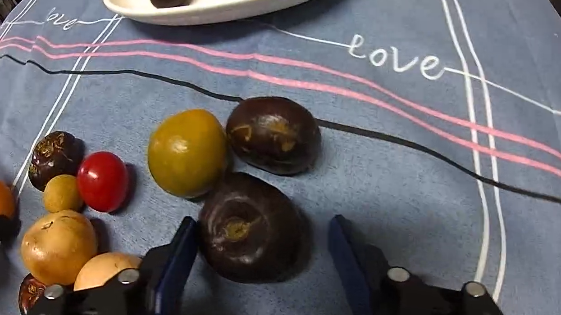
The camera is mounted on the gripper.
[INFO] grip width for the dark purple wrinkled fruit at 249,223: 4.3 centimeters
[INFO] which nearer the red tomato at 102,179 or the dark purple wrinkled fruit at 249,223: the dark purple wrinkled fruit
